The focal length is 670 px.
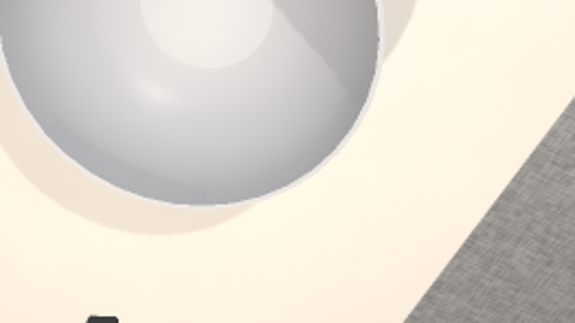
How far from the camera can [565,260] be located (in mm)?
1628

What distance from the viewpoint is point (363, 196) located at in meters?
0.458

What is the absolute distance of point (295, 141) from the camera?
1.271ft

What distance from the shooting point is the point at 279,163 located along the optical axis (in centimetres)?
38.5
